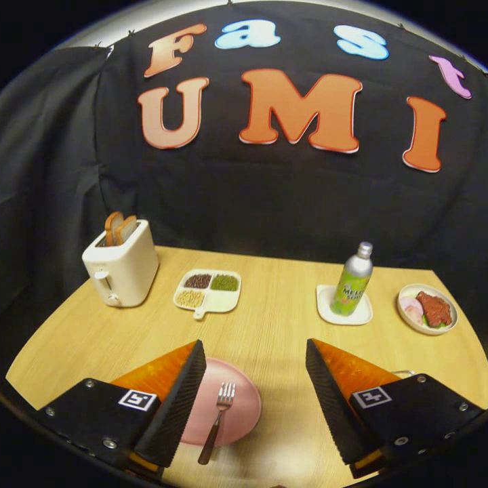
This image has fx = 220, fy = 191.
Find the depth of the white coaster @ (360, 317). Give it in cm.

approx. 47.0 cm

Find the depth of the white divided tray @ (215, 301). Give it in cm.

approx. 50.9 cm

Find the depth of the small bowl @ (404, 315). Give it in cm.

approx. 44.2 cm

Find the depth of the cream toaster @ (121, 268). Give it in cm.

approx. 41.4 cm

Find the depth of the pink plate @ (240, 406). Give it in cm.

approx. 27.1 cm

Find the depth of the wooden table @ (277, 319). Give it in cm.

approx. 48.0 cm

